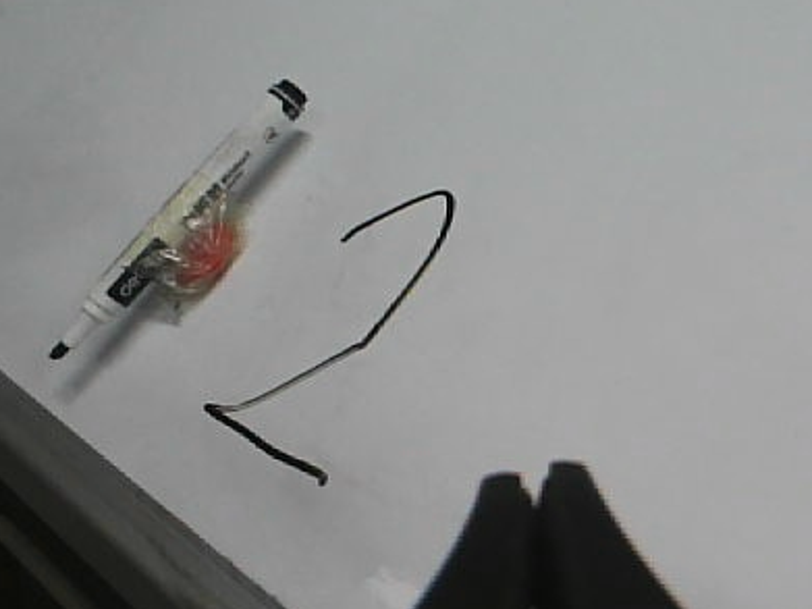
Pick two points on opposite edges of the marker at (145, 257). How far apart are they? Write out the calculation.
Actual span ≈ 13.7 cm
Edge pixels: (53, 359), (299, 90)
Apparent span = sqrt((299 - 53)^2 + (359 - 90)^2) = 365 px
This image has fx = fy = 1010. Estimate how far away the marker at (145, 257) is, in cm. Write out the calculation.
Depth = focal length * actual span / apparent span = 1010 * 13.7 / 365 = 37.9 cm
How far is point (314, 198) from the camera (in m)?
0.40
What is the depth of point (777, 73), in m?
0.34
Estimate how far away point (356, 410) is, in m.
0.34
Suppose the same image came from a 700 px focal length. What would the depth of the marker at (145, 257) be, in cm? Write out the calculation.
Depth = focal length * actual span / apparent span = 700 * 13.7 / 365 = 26.3 cm
